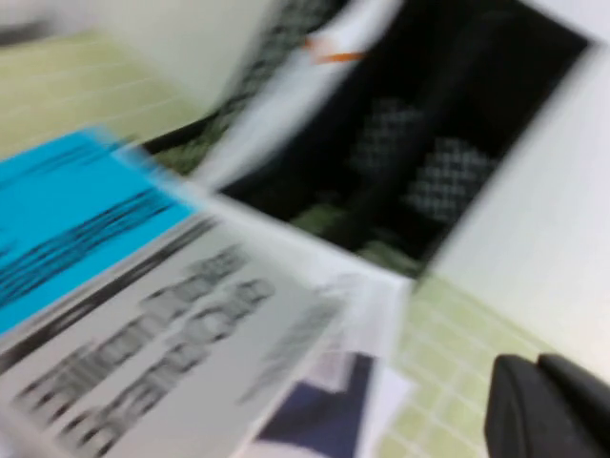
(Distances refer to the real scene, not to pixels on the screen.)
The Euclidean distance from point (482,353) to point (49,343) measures 0.40 m.
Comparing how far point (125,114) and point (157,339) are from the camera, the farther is point (125,114).
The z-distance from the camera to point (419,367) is 0.50 m.
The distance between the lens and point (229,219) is 0.38 m.
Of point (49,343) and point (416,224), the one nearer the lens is point (49,343).
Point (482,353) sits 0.54 m from the camera.
